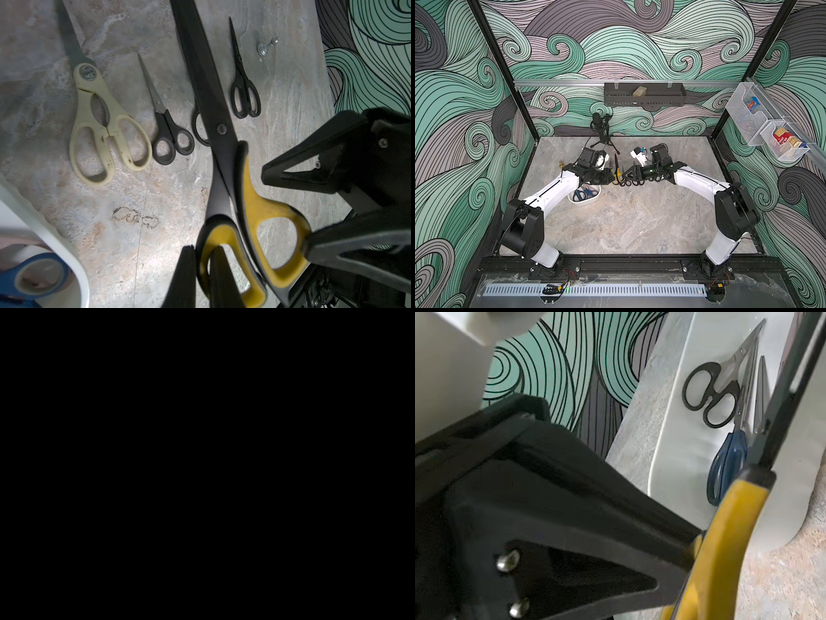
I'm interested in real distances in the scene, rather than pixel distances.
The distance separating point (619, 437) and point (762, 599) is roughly 39.4cm.
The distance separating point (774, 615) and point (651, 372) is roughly 39.5cm.
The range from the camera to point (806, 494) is 25.1cm.
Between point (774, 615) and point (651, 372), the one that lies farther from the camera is point (651, 372).
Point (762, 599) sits 28.4cm from the camera.
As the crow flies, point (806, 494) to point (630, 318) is 46.1cm.
